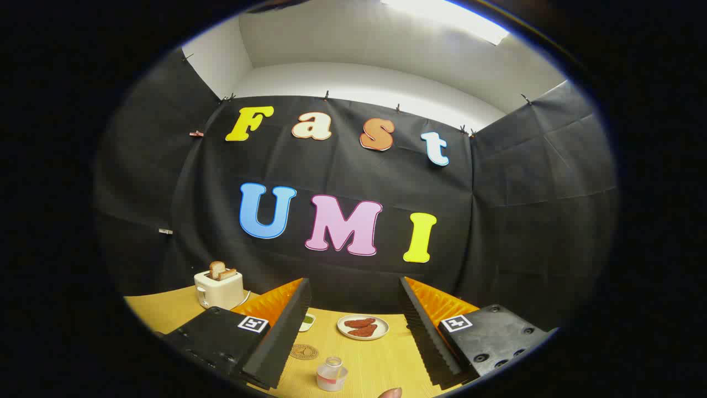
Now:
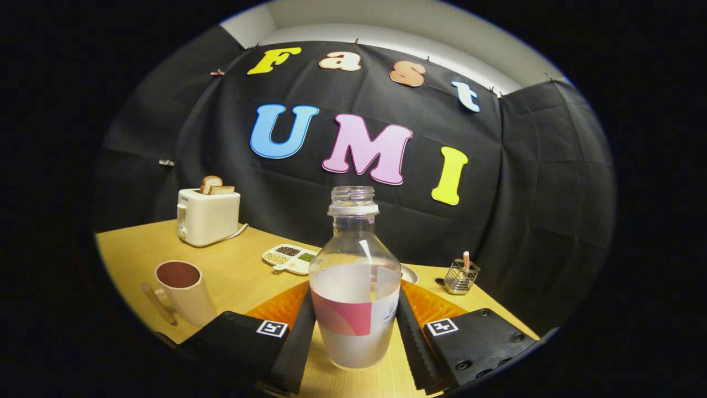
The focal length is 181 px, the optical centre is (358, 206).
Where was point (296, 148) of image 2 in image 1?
[281, 230]
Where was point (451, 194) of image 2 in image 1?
[422, 254]
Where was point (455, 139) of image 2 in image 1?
[424, 201]
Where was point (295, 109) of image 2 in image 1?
[275, 190]
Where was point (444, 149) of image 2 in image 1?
[413, 215]
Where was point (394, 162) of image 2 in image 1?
[367, 236]
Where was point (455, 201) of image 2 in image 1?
[426, 259]
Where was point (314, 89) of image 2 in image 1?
[289, 164]
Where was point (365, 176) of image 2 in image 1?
[343, 251]
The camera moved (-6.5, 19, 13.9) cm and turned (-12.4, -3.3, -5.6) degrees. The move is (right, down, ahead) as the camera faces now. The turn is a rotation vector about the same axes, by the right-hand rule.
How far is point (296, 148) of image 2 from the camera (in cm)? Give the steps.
Same point in image 1: (281, 230)
Lens distortion: too large to triangulate
Estimated depth ≈ 70.5 cm
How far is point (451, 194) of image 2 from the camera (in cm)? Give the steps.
Same point in image 1: (422, 254)
Lens distortion: too large to triangulate
Estimated depth ≈ 74.7 cm
